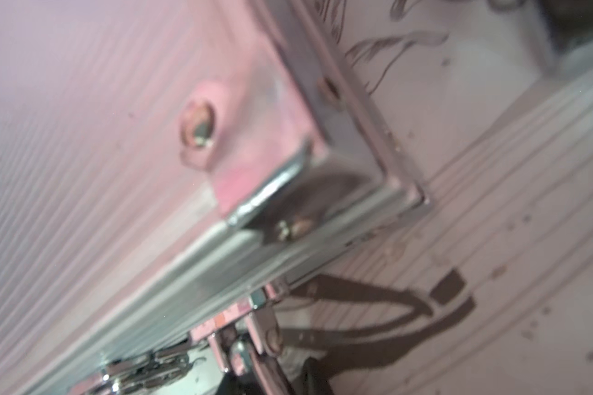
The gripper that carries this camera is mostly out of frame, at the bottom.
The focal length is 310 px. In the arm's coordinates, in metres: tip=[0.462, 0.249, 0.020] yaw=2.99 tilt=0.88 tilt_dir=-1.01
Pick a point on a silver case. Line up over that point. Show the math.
Silver case: at (79, 147)
Spot straight below the gripper: (275, 379)
Gap right in the picture ≈ -0.022 m
Gap up in the picture ≈ 0.059 m
Picture right, in the arm's axes = (cos(yaw), sin(yaw)) = (cos(2.99), sin(2.99)) = (-0.989, 0.151)
Picture up, in the arm's axes = (-sin(yaw), cos(yaw)) = (-0.151, -0.989)
Move = gap right × picture right + gap up × picture up = -0.022 × (-0.989, 0.151) + 0.059 × (-0.151, -0.989) = (0.013, -0.062) m
Target = tip + move = (0.462, 0.249) + (0.013, -0.062) = (0.475, 0.187) m
Distance to move = √(0.013² + (-0.062)²) = 0.063 m
Already lined up (within 0.02 m)? 0.063 ≥ 0.02, so no
